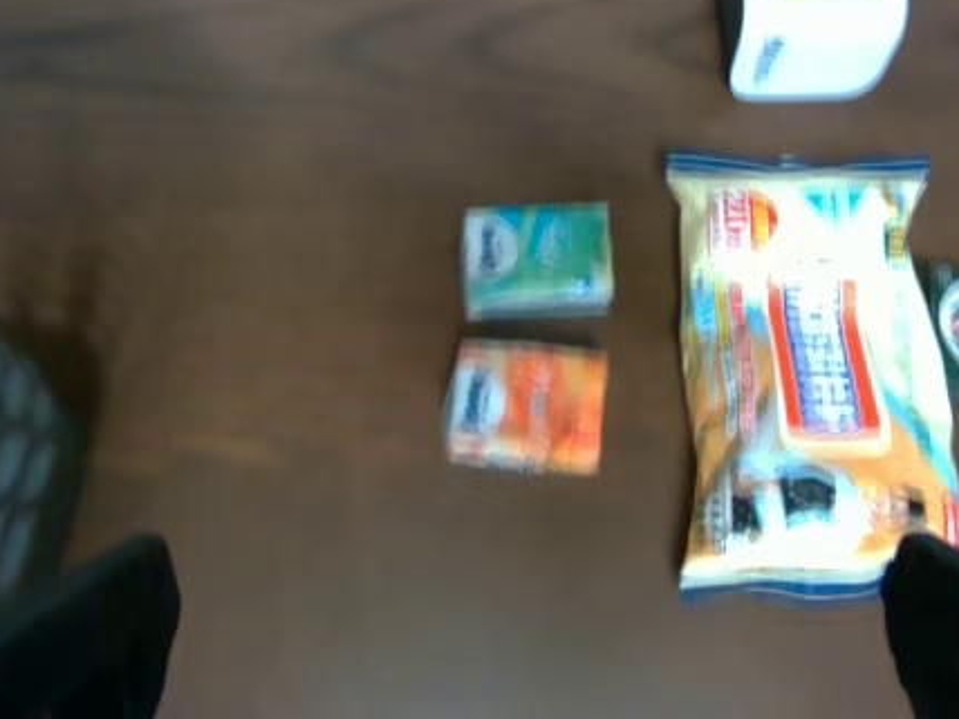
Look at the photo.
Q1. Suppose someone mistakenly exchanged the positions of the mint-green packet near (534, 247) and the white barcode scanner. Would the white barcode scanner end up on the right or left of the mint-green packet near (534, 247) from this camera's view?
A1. left

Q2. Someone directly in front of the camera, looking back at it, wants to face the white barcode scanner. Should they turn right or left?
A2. left

